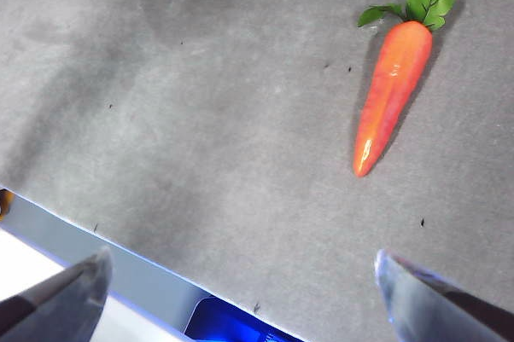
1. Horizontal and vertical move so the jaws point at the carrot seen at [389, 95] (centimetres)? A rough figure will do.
The offset is 12 centimetres right and 3 centimetres up.
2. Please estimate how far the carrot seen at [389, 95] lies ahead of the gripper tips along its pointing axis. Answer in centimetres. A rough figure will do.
22 centimetres more.
